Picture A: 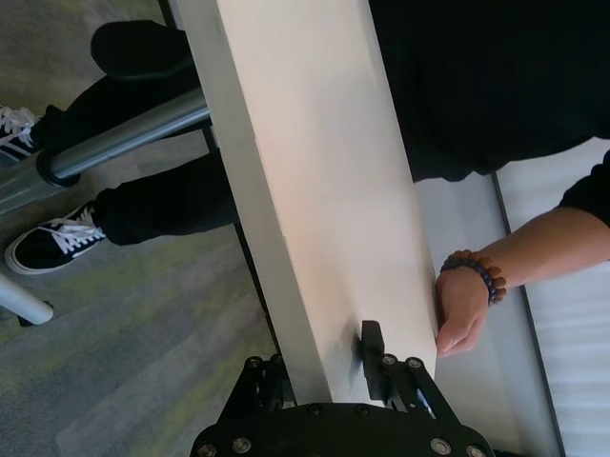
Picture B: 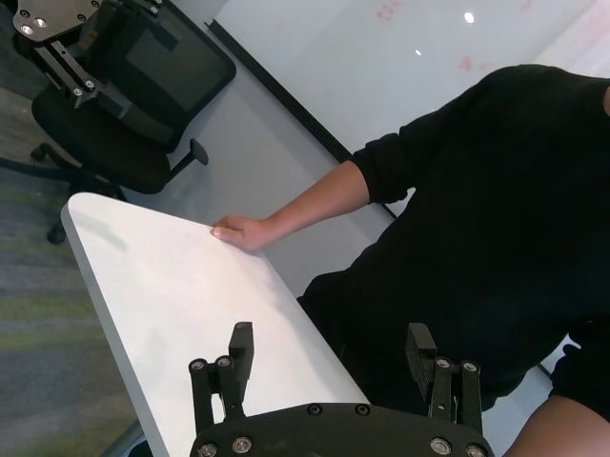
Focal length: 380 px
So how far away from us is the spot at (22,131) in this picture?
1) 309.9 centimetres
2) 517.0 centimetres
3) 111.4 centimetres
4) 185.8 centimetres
4) 185.8 centimetres
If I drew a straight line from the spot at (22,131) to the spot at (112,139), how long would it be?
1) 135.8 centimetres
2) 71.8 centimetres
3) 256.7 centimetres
2) 71.8 centimetres
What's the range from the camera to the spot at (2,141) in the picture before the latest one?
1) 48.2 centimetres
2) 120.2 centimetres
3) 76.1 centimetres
3) 76.1 centimetres
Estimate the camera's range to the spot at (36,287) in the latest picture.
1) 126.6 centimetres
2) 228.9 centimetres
1) 126.6 centimetres
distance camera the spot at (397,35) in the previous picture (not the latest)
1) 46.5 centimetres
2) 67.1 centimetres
1) 46.5 centimetres
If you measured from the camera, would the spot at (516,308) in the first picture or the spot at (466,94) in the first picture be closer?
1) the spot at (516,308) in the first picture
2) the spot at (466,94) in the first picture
2) the spot at (466,94) in the first picture
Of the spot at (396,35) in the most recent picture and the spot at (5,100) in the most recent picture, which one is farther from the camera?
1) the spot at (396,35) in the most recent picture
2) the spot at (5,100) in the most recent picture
2) the spot at (5,100) in the most recent picture
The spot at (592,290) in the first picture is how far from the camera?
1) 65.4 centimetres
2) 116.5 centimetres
2) 116.5 centimetres
